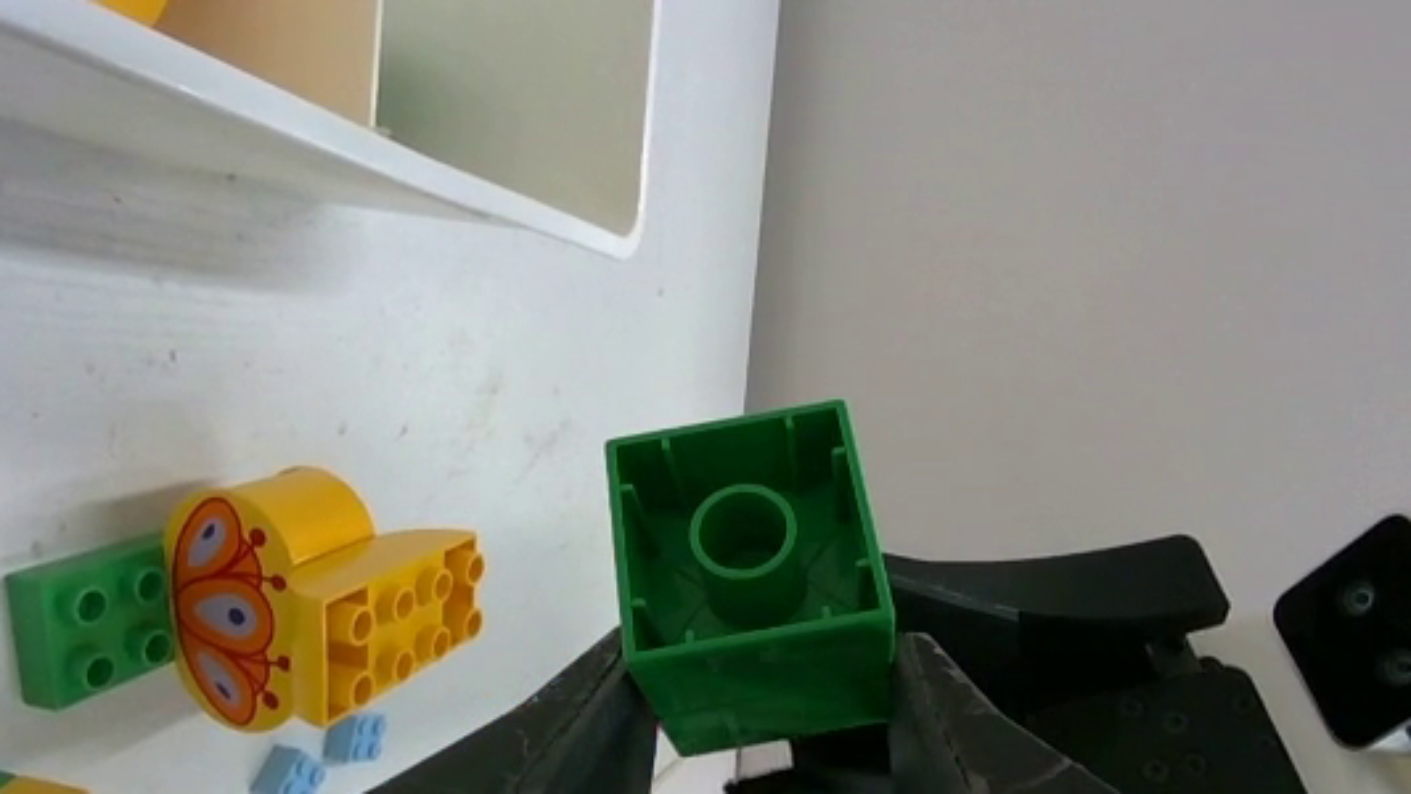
Find the distance between the small green square plastic brick located at x=755, y=604 and the camera. I'd say 13.7 cm.
How wide must the gripper open to fit around the small green square plastic brick located at x=755, y=604? About 3.3 cm.
